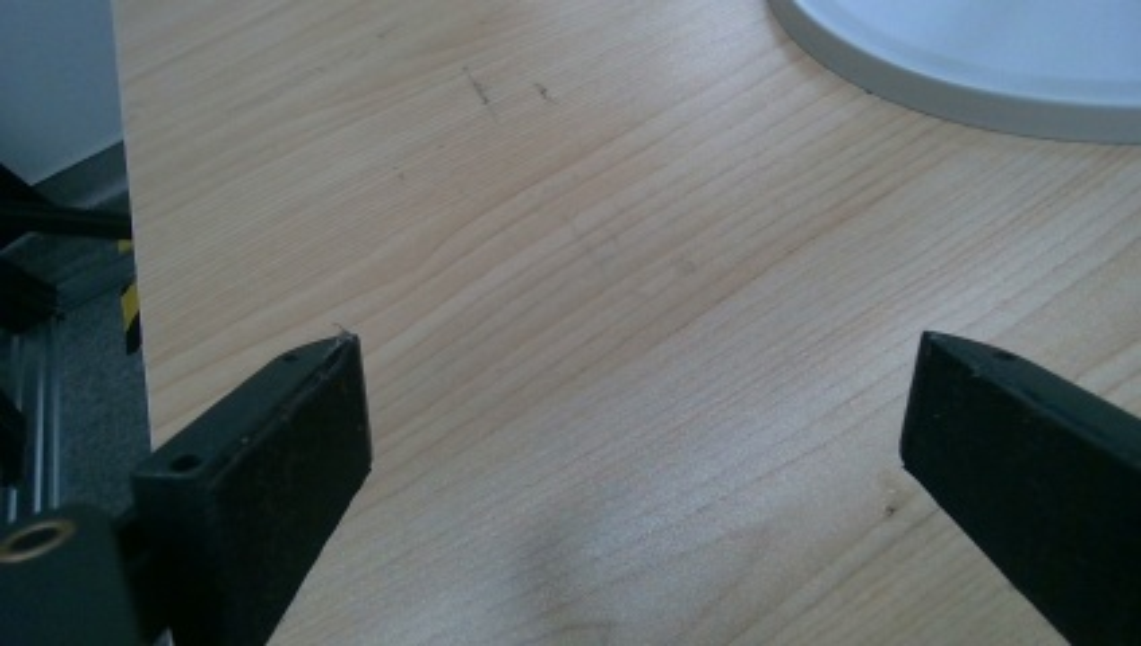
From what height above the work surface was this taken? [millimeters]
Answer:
146 mm.
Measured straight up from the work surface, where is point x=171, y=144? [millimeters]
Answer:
0 mm.
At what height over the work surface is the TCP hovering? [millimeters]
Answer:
44 mm.
